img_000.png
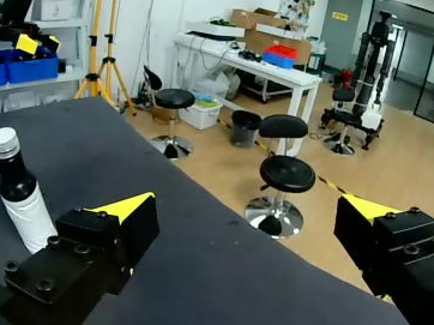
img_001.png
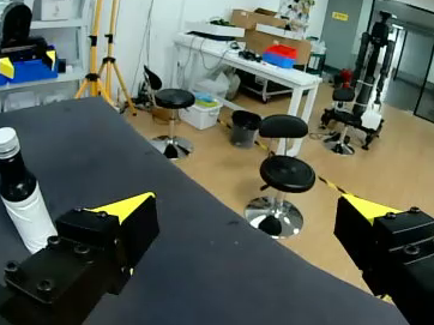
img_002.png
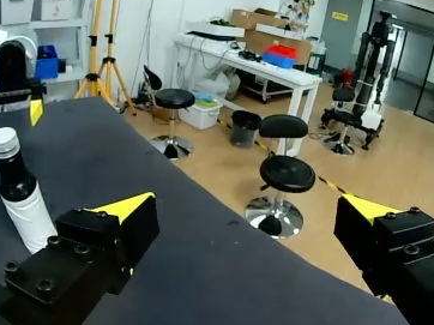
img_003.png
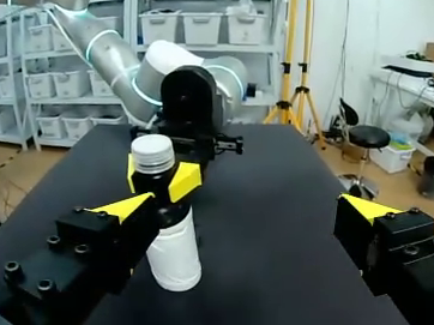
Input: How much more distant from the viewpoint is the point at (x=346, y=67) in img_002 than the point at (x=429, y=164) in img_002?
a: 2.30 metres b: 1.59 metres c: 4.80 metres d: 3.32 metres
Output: a
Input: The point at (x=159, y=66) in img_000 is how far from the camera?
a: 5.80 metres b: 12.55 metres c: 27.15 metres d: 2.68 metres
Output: d
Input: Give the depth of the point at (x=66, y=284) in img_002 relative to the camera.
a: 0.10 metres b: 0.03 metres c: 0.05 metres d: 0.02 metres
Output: c
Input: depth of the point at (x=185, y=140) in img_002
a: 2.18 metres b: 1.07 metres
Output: a
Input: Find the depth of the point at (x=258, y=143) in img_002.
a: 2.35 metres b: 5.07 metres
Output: a
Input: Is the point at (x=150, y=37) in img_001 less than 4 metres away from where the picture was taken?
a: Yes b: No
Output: a
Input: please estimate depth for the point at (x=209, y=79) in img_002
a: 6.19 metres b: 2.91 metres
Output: b
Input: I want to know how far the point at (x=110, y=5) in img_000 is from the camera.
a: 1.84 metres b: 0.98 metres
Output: a
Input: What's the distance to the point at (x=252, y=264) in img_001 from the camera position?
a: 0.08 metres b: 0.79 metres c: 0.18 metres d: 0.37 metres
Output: d
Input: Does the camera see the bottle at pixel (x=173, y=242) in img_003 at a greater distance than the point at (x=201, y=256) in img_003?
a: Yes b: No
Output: b
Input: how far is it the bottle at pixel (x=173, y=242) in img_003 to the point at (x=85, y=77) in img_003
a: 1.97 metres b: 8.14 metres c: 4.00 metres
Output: a
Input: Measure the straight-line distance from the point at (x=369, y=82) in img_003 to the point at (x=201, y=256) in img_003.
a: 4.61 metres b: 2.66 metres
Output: b
